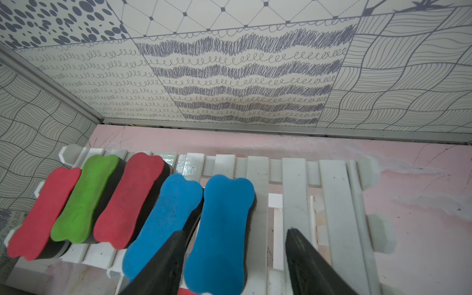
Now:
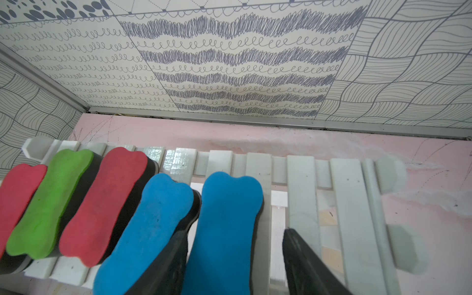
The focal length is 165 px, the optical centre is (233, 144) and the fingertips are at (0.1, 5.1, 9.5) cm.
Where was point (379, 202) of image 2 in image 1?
[360, 196]
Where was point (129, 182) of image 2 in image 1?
[149, 181]
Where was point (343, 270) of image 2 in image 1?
[329, 252]
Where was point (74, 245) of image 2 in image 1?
[105, 232]
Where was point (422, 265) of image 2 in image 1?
[391, 245]
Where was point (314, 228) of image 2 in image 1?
[305, 219]
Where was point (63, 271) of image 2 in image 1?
[94, 257]
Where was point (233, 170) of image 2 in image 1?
[235, 171]
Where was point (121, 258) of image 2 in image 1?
[144, 242]
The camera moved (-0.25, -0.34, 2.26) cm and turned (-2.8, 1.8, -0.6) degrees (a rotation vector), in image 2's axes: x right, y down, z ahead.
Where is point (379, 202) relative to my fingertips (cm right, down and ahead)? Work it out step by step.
In image 1: (360, 196)
Lens distortion: small
With the camera's turn undone = (360, 196) rotated by (2.8, -1.8, 0.6) degrees = (350, 187)
Parallax in x = 350 - 379 = -29 px
Pixels from centre = 350 - 233 = 117 px
Depth = (focal length * move right - pixels from centre * move ahead) / parallax = (165 * (-0.25) - 117 * 2.26) / (-29) = (-41.25 - 264.42) / (-29) = -305.67 / (-29) = 10.5 cm
Right of the camera ≈ 9.3 cm
Down from the camera ≈ 3.5 cm
From the fingertips = (right, down, depth) - fingertips = (9.3, 3.5, 10.5) - (0.1, 5.1, 9.5) = (9.2, -1.6, 1.0) cm
Between the fingers? no
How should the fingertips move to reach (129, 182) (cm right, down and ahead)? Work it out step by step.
In image 1: (149, 181)
Lens distortion: small
With the camera's turn undone = (149, 181) rotated by (2.8, -1.8, 0.6) degrees = (143, 172)
Parallax in x = 143 - 129 = 14 px
Pixels from centre = 143 - 233 = -90 px
Depth = (focal length * move right - pixels from centre * move ahead) / parallax = (165 * (-0.25) - (-90) * 2.26) / 14 = (-41.25 - (-203.4)) / 14 = 162.15 / 14 = 11.6 cm
Right of the camera ≈ -7.3 cm
Down from the camera ≈ 2.5 cm
From the fingertips = (right, down, depth) - fingertips = (-7.3, 2.5, 11.6) - (0.1, 5.1, 9.5) = (-7.4, -2.6, 2.1) cm
Between the fingers? no
